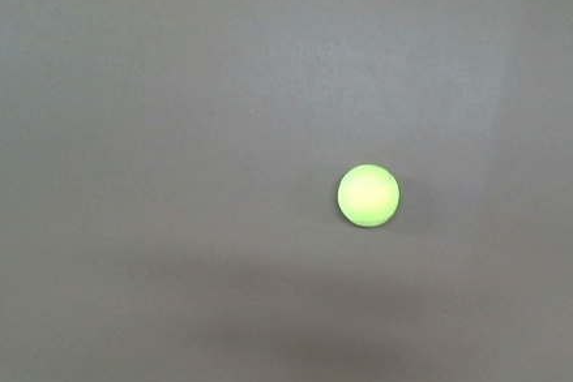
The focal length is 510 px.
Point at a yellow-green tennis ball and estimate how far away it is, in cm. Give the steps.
Pixel: (368, 191)
Edges: (368, 164), (368, 226)
Size in pixels = 226 - 164 = 62 px
Actual size ≈ 6.5 cm
Depth = focal length * actual size / size in pixels = 510 * 6.5 / 62 = 53.5 cm
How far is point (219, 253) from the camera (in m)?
0.59
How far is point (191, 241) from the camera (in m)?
0.58
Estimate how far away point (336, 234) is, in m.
0.58
